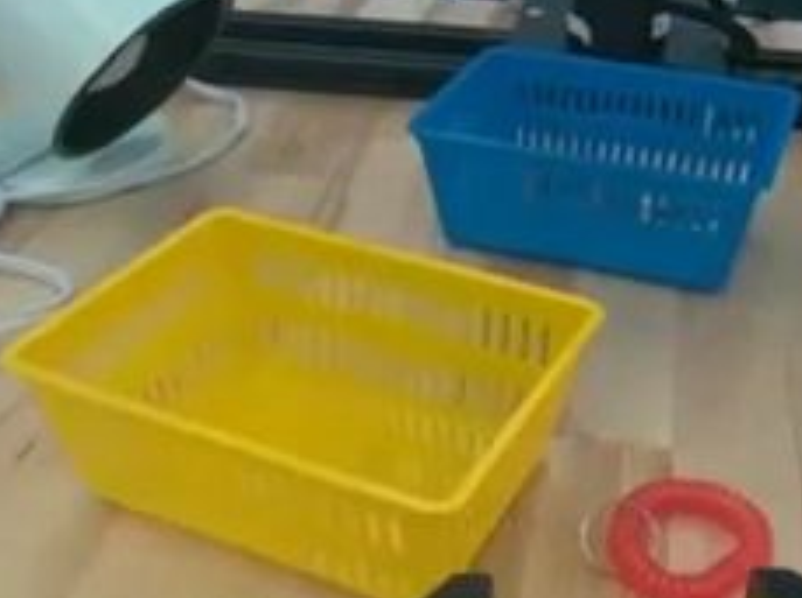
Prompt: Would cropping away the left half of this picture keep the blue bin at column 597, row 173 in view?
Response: yes

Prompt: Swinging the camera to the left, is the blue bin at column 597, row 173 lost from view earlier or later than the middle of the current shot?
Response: earlier

